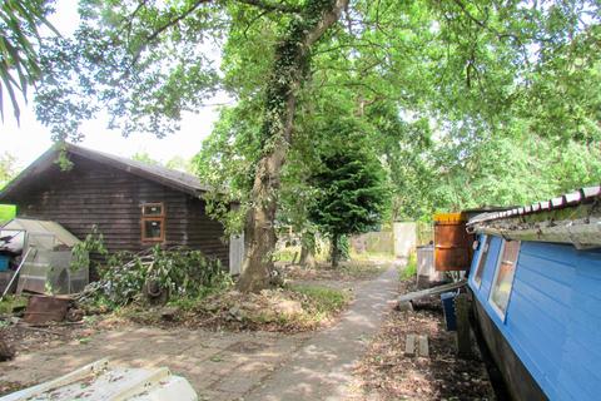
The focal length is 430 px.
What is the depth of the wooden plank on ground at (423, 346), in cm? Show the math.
Endpoints: (422, 334), (423, 357)
True size ≈ 32.9 cm
Size in pixels = √((423 − 422)² + (357 − 334)²) = 23 px
Distance from the camera = focal length × true size / size in pixels = 430 × 32.9 / 23 = 615.1 cm
